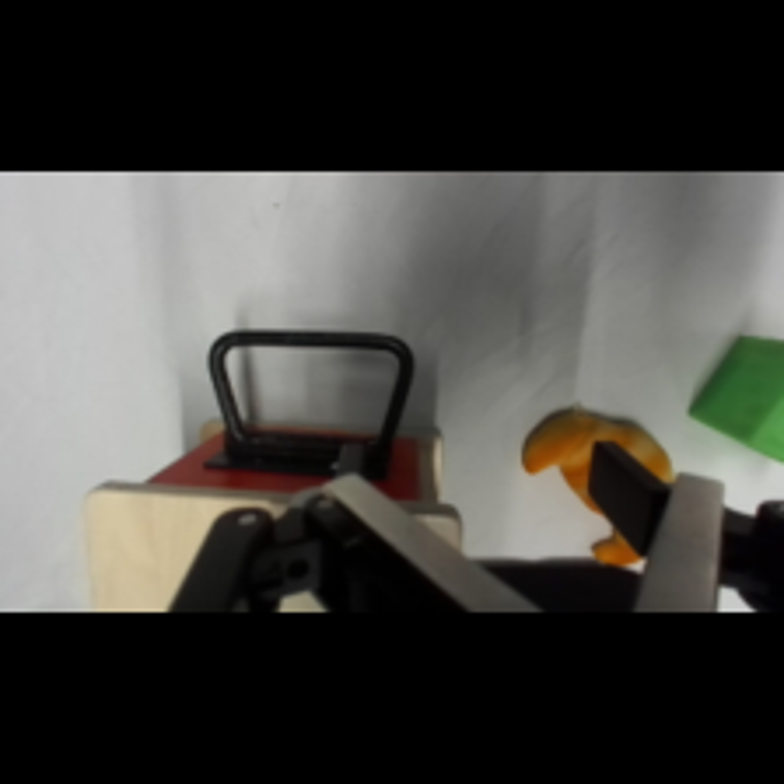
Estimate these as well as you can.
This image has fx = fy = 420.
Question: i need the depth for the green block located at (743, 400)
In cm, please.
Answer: 22.8

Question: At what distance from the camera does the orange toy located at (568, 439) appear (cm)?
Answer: 25.2

